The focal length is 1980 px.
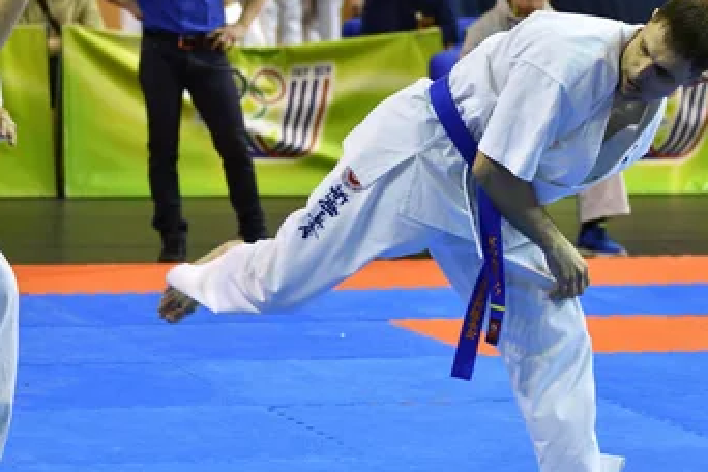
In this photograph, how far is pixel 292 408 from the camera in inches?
236

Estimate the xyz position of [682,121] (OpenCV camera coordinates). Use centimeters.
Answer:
(199, -70, 1198)

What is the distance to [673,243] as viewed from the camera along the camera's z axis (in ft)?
32.8

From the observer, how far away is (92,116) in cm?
1172

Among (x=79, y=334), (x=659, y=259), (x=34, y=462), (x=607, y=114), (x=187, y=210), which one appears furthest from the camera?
(x=187, y=210)

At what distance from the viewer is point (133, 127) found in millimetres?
11784

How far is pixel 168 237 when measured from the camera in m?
9.31

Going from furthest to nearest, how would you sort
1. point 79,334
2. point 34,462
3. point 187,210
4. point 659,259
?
point 187,210 > point 659,259 > point 79,334 > point 34,462

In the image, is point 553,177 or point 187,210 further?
point 187,210

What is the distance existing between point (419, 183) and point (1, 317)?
99 cm

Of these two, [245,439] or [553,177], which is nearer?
[553,177]

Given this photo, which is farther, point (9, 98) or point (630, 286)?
point (9, 98)

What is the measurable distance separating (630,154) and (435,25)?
7.81m

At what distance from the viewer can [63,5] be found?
12852 millimetres

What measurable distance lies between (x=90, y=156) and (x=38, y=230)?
5.25 feet

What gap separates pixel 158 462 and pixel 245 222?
13.8ft

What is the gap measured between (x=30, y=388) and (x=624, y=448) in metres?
1.96

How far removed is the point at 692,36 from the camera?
3.92 meters

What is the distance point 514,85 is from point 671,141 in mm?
8136

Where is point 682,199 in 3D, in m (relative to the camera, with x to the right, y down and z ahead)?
(1.97, -0.22, 11.88)

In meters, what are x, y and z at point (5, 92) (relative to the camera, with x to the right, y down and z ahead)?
(-2.05, -0.85, 11.70)

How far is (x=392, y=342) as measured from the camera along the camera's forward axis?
7224 millimetres

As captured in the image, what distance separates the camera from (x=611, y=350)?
7.08m
